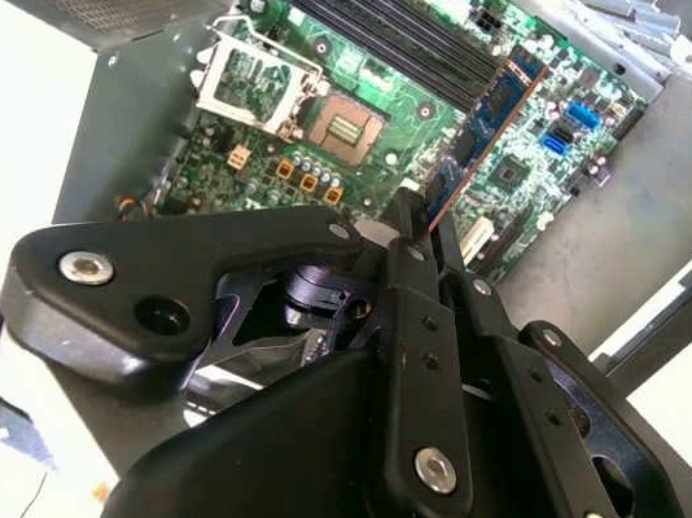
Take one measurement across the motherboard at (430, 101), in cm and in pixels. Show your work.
Actual span ~ 26.5 cm
Edges: (199, 55), (620, 139)
Span in the image = sqrt((620 - 199)**2 + (139 - 55)**2) = 429 px
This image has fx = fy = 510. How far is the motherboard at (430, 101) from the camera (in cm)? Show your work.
Distance = focal length * actual span / span in the image = 510 * 26.5 / 429 = 31.5 cm
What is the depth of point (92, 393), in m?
0.065
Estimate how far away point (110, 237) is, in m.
0.076
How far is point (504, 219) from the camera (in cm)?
36.8
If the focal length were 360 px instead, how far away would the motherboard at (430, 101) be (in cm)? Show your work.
Distance = focal length * actual span / span in the image = 360 * 26.5 / 429 = 22.2 cm
